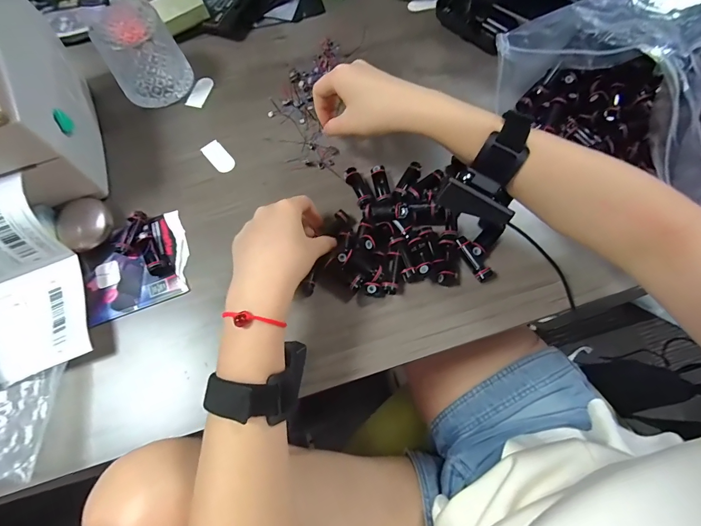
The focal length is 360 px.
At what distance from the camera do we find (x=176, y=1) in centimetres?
48.8

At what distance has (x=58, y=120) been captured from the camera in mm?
340

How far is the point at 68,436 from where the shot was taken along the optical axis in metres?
0.323

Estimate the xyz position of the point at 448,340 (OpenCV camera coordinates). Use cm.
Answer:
(9.7, 7.6, 35.1)

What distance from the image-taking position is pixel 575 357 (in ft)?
3.442

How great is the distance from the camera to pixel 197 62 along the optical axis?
0.484 m

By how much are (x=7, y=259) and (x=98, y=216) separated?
0.277 feet

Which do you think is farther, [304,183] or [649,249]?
[304,183]

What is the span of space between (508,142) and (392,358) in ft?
0.703

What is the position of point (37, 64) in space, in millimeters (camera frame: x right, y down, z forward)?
(-304, -193, 346)

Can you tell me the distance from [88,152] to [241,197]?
0.539 ft

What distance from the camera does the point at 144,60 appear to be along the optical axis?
0.410 m

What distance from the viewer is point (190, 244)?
392mm

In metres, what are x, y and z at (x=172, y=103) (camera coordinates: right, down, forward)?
(-0.231, -0.206, 0.462)

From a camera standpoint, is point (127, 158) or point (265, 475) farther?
point (127, 158)

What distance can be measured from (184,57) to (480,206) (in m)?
0.418

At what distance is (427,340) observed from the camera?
0.348 m

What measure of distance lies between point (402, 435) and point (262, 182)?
422mm

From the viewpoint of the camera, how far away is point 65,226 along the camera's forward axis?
1.218ft

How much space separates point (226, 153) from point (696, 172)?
0.472 meters

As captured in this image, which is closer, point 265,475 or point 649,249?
point 265,475

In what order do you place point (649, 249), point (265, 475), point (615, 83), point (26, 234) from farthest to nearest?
point (615, 83), point (26, 234), point (649, 249), point (265, 475)

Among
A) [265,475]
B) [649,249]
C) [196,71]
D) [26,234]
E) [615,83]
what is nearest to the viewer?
[265,475]
